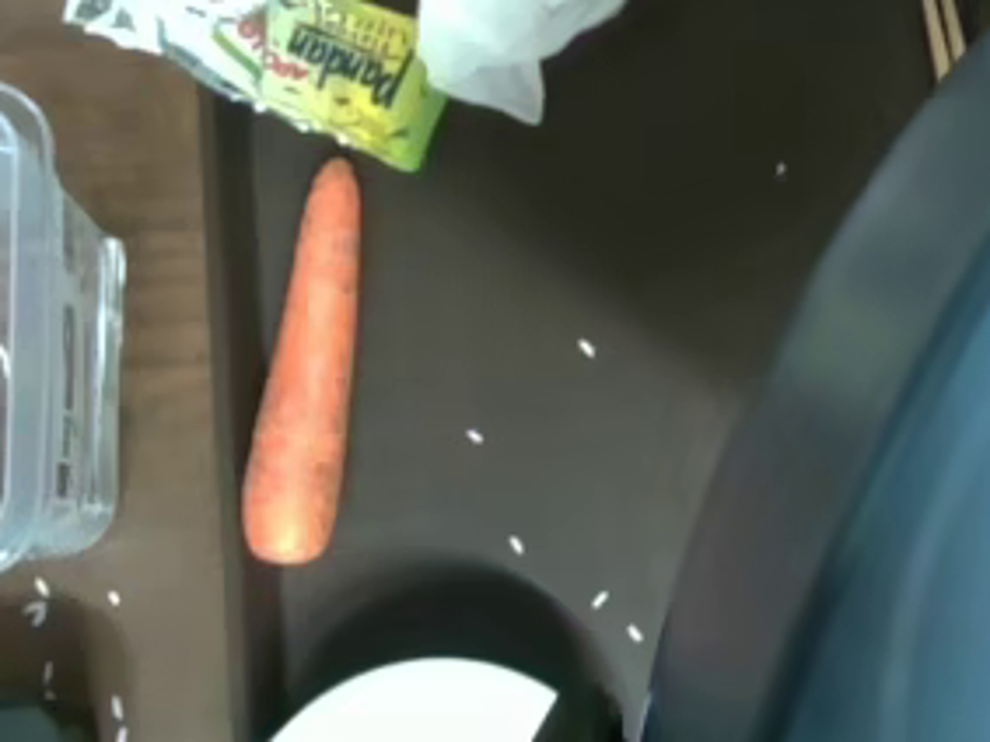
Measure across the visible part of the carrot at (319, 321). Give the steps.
Actual size ≈ 13.4 cm
Opposite edges: (280, 560), (346, 163)
Apparent size = √((346 - 280)² + (560 - 163)²) = 402 px
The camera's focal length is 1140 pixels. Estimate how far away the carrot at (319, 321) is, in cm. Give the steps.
Depth = focal length · actual size / apparent size = 1140 · 13.4 / 402 = 38.0 cm
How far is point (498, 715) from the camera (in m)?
0.345
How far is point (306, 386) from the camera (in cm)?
36.1
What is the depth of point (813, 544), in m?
0.067
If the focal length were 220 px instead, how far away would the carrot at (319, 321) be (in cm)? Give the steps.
Depth = focal length · actual size / apparent size = 220 · 13.4 / 402 = 7.3 cm
